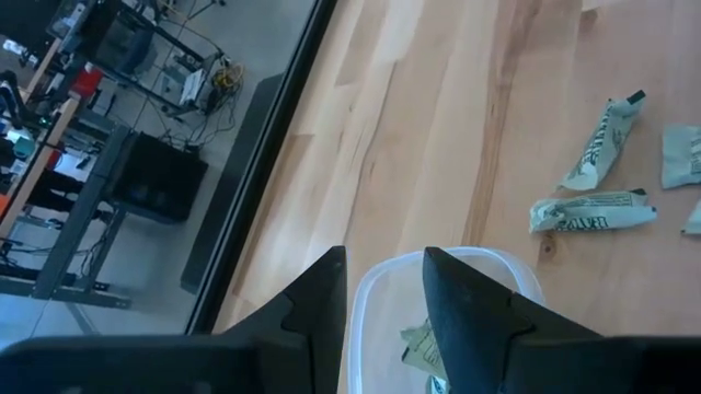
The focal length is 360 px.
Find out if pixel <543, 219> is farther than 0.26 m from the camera No.
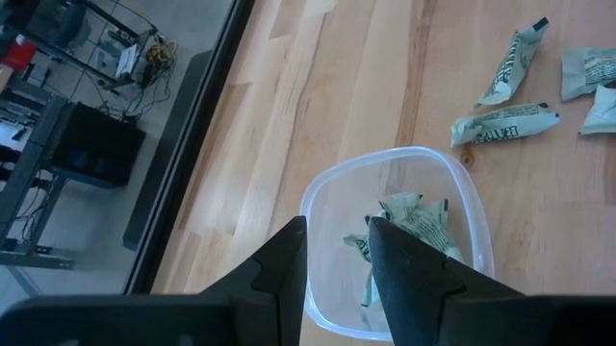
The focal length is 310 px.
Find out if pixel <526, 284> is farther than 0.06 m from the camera Yes.
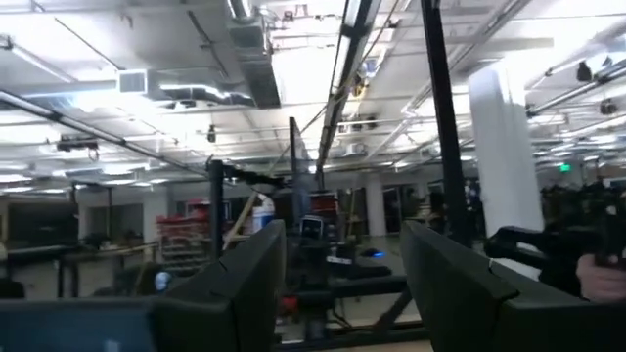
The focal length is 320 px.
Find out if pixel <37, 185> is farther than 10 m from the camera No.
